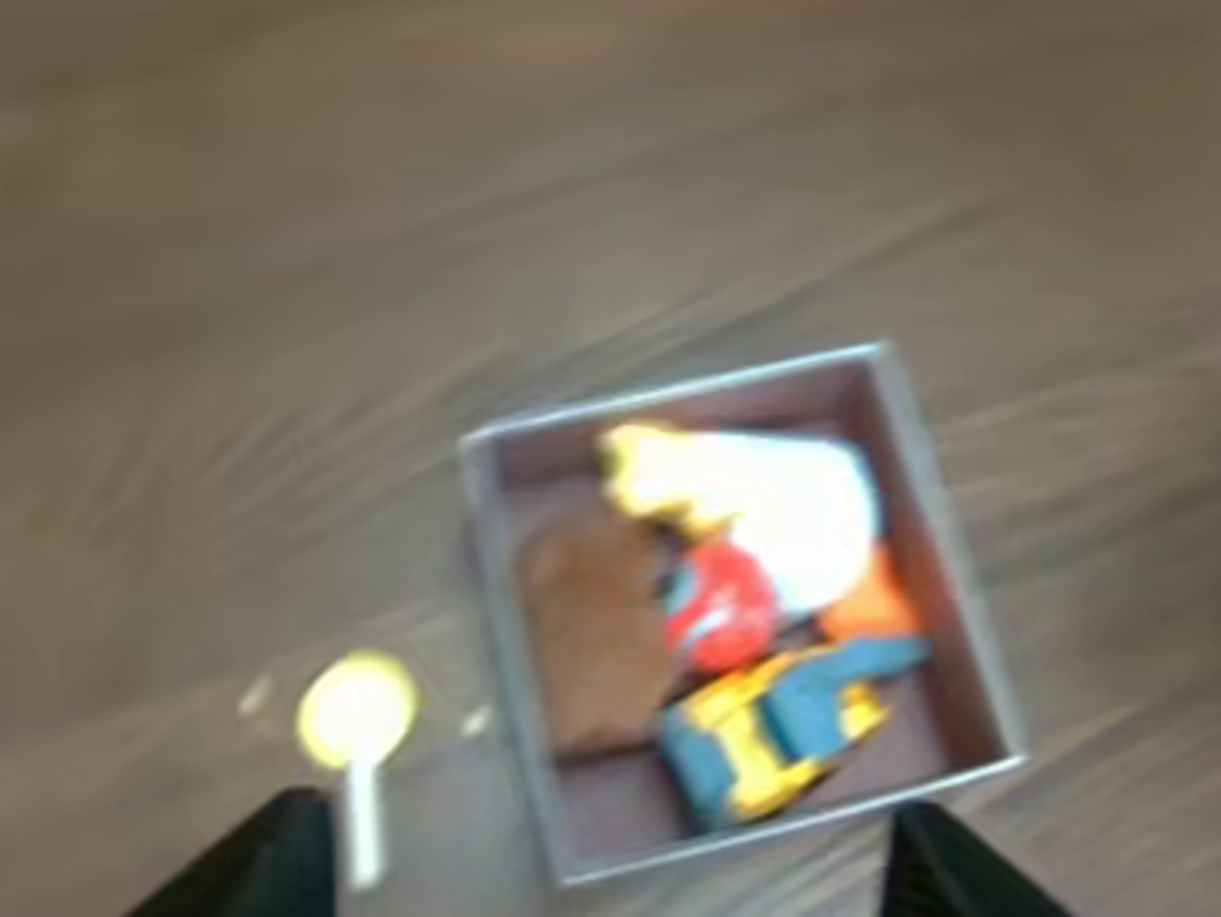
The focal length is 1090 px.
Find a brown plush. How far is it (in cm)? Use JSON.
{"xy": [587, 567], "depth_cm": 46.1}
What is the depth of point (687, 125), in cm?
62.8
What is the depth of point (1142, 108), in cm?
64.1
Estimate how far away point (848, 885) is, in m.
0.503
